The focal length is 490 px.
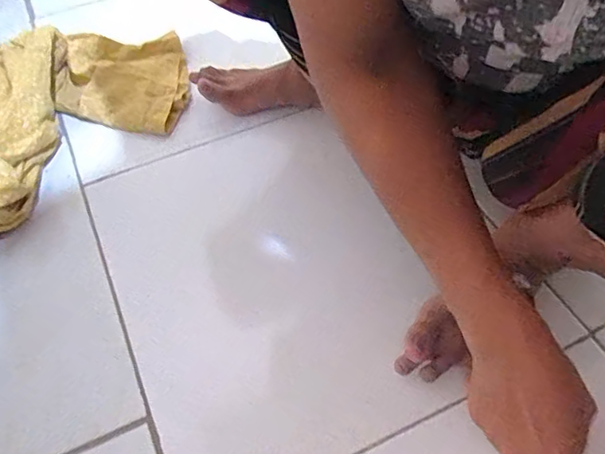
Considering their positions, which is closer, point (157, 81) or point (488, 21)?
point (488, 21)

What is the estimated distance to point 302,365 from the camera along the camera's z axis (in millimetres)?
762

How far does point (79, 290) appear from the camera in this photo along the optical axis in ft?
1.745

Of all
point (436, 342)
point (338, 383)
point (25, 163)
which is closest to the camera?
point (436, 342)

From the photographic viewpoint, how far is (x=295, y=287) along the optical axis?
791mm

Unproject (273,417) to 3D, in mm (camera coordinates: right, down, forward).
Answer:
(-44, 282, 706)

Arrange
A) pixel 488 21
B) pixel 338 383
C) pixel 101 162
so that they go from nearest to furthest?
pixel 488 21 < pixel 101 162 < pixel 338 383

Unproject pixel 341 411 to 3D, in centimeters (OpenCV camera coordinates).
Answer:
(5.9, 29.0, 75.9)

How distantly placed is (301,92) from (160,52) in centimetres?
22.5

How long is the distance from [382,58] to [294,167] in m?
0.447

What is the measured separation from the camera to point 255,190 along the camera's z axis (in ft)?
2.354

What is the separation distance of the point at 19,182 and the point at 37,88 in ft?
0.434

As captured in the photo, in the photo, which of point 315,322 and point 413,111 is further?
point 315,322

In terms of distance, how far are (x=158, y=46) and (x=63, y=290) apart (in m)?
0.375

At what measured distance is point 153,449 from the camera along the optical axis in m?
0.402

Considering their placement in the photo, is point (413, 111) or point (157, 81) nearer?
point (413, 111)

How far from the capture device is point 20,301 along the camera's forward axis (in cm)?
50.8

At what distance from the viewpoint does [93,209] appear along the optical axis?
55.7 cm

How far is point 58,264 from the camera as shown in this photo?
1.778 feet

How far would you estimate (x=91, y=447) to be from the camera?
0.402m

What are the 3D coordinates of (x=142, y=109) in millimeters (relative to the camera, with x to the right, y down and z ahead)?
(-209, -151, 624)

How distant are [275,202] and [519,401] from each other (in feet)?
1.569

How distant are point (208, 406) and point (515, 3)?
1.965ft
